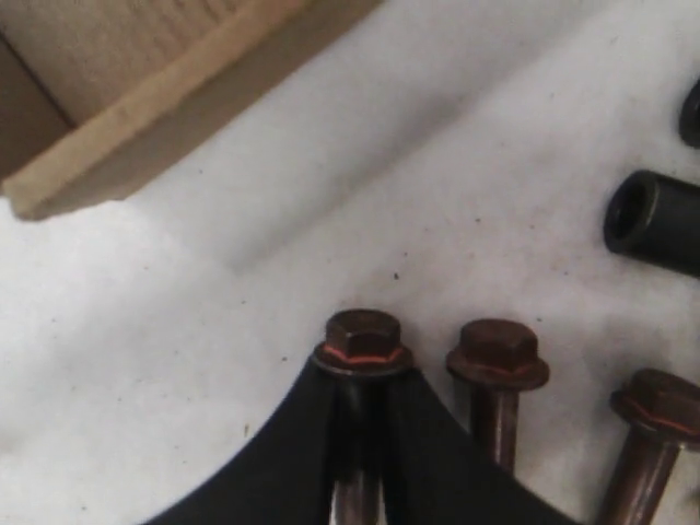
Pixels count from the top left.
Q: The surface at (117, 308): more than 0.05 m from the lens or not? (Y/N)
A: Y
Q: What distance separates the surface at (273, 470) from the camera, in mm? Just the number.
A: 72
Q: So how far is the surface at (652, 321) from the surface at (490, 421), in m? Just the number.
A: 0.04
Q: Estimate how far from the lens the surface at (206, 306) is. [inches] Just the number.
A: 5
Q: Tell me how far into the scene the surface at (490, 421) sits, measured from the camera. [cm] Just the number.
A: 11
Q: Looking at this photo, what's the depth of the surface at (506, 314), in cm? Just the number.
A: 12
